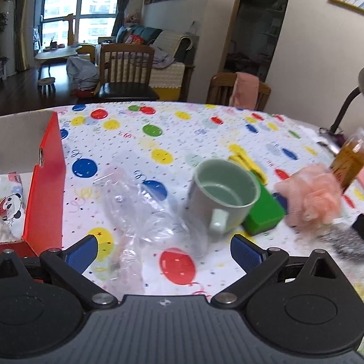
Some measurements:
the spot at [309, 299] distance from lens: 5 centimeters
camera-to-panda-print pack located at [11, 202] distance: 19 centimeters
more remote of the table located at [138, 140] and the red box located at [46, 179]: the table
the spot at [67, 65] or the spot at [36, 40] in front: the spot at [67, 65]
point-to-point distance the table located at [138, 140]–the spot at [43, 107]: 228 centimeters
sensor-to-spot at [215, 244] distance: 27 centimeters
